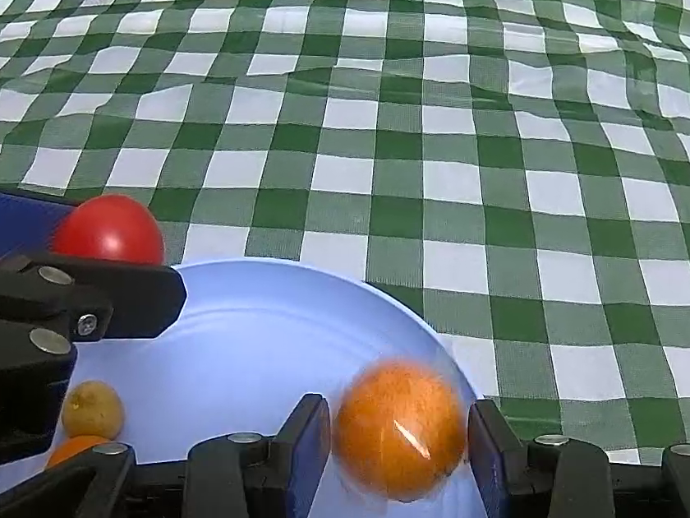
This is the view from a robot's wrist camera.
Query: If the image were mirrored left-to-right, which side would the red fruit at column 110, row 226 be on relative to the plastic-wrapped orange at column 397, row 434, left or right?
Result: Right.
Query: If you subtract the horizontal image position of the red fruit at column 110, row 226 from that of the plastic-wrapped orange at column 397, row 434, measured from the left edge, is the result positive?
Result: Yes.
Query: Treating the image as a 2D array with row 0 at the bottom, is the plastic-wrapped orange at column 397, row 434 in a lower-numbered row than the red fruit at column 110, row 226?
Result: Yes.
